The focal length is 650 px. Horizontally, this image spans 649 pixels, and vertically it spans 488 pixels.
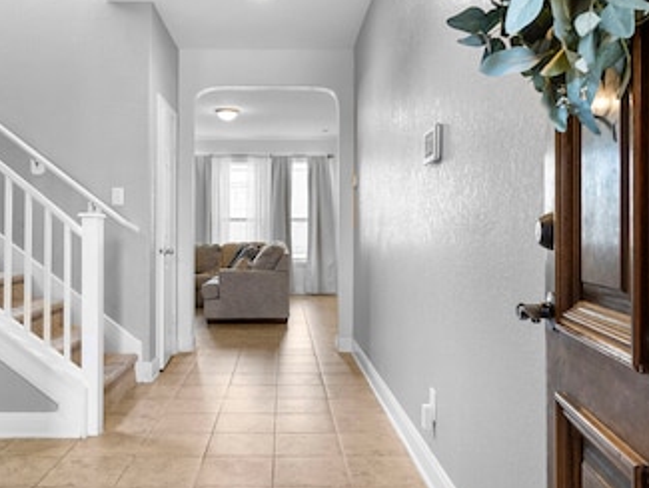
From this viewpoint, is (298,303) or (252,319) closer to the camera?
(252,319)

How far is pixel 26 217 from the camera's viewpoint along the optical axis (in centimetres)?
315

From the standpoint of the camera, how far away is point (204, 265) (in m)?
8.66

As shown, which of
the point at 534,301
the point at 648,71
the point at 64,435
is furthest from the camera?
the point at 64,435

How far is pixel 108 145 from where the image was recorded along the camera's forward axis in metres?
4.13

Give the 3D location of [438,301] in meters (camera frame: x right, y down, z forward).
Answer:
(0.40, 0.20, 2.37)

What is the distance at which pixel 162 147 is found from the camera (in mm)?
4616

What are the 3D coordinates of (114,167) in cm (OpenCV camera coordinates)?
(-138, -50, 414)

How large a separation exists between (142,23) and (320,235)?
658cm

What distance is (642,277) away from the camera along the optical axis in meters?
0.68

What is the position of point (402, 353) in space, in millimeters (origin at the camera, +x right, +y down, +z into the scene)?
(358, 512, 3087)

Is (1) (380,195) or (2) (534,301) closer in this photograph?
(2) (534,301)

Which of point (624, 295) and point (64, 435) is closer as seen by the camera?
point (624, 295)

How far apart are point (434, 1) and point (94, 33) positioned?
8.63ft

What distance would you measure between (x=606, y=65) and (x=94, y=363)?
2808 mm

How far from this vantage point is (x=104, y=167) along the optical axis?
414cm

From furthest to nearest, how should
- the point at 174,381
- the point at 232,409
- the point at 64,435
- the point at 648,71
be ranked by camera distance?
the point at 174,381
the point at 232,409
the point at 64,435
the point at 648,71

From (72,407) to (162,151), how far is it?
7.08 feet

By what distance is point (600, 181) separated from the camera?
796mm

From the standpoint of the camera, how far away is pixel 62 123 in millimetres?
4122

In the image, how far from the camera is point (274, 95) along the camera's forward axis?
710 cm

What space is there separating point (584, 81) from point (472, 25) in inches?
7.1

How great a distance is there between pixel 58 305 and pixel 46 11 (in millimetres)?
1917
